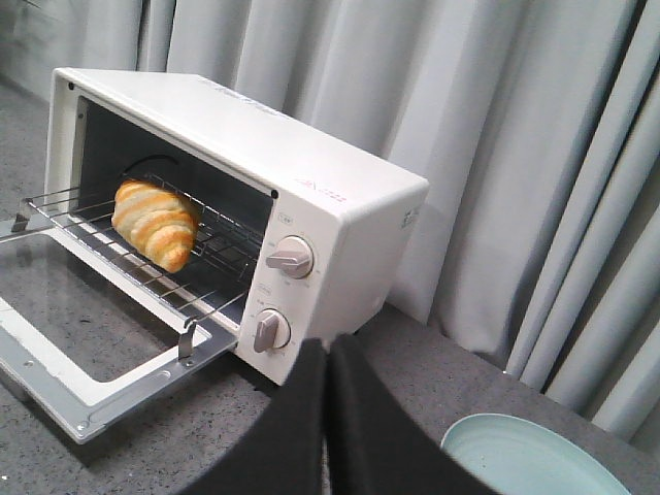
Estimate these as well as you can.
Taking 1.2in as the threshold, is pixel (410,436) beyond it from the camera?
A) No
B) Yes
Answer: B)
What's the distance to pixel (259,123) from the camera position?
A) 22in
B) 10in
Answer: A)
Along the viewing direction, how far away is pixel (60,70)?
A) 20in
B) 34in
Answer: A)
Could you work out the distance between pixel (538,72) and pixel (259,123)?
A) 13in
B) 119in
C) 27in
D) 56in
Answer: A)
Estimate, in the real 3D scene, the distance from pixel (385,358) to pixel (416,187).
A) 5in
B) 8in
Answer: B)
